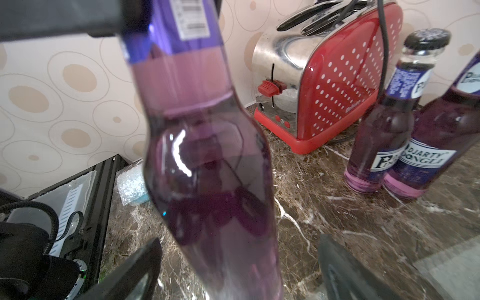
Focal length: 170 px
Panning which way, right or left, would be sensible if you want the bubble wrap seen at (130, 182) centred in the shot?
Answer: left
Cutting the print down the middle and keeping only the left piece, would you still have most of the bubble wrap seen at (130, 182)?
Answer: yes
